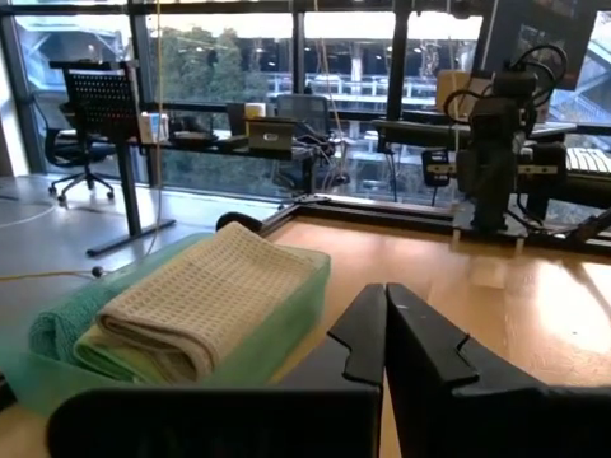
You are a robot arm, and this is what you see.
Q1. What's the range from the camera to the point at [304, 61] in feet? Just the number.
A1. 9.4

Q2. How much larger is the depth of the point at [14, 76] than that of the point at [424, 56] in feet? Just the number.
A2. 4.9

Q3. Guess how far the point at [61, 270] is from the lens. Use feet. Just the number.
A3. 8.3

Q4. Report the depth value at the point at [206, 209]. Use feet. Just the number.
A4. 11.8

Q5. Work out which of the point at [143, 26] and the point at [133, 102] is closer to the camera.
A5. point at [133, 102]

Q6. what's the real distance the point at [61, 270] to the point at [143, 26]
Use feet. Just the number.
A6. 6.1

